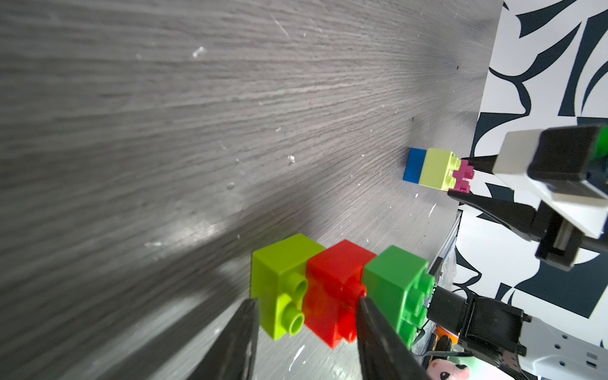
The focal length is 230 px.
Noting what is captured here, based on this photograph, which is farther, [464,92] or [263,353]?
[464,92]

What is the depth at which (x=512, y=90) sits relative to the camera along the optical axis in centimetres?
50.7

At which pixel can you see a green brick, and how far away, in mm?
(394,273), 97 mm

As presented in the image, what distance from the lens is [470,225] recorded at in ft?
2.030

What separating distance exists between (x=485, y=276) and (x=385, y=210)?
624mm

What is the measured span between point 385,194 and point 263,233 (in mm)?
130

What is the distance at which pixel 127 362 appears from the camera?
75 millimetres

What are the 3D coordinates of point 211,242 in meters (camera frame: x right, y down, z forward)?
(-0.035, 0.019, 0.086)

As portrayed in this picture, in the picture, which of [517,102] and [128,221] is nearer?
[128,221]

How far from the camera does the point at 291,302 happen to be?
0.311 ft

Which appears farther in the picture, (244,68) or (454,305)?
(454,305)

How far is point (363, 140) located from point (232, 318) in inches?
4.58

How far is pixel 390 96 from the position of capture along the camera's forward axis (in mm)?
160

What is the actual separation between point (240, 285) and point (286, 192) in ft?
0.144

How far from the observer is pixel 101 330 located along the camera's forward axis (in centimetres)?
6.7

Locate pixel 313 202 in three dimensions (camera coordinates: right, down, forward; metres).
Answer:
(0.005, 0.006, 0.125)

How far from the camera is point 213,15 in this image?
66 millimetres

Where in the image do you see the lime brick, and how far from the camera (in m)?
(280,269), 0.091 m

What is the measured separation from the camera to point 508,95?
0.514 meters
